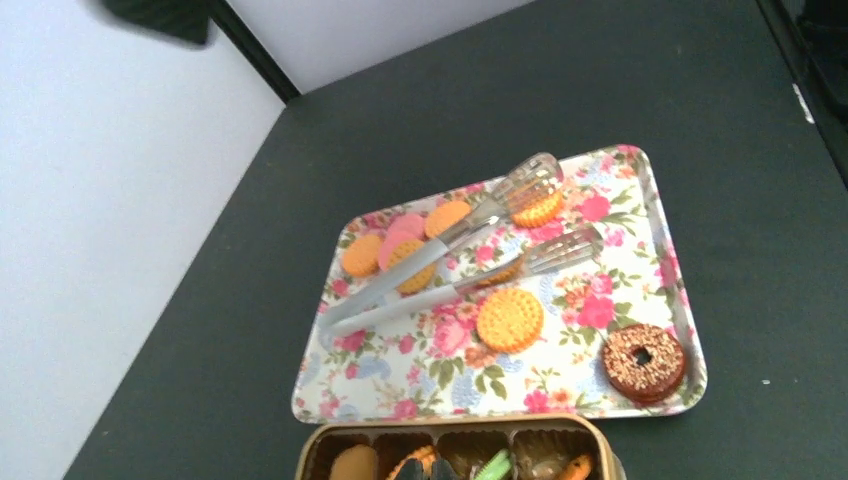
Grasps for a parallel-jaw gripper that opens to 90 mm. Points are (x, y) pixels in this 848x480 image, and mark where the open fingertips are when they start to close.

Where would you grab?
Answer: [[473, 351], [552, 296]]

